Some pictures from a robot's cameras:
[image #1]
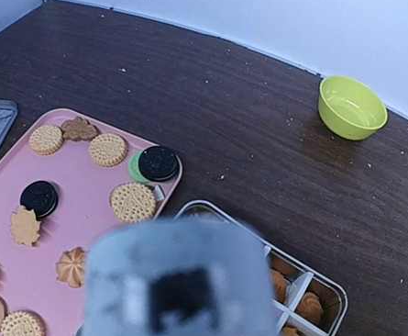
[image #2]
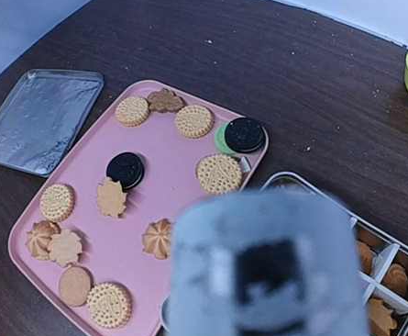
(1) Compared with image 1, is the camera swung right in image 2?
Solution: no
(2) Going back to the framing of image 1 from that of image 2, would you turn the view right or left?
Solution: right
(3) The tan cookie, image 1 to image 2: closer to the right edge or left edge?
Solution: right edge
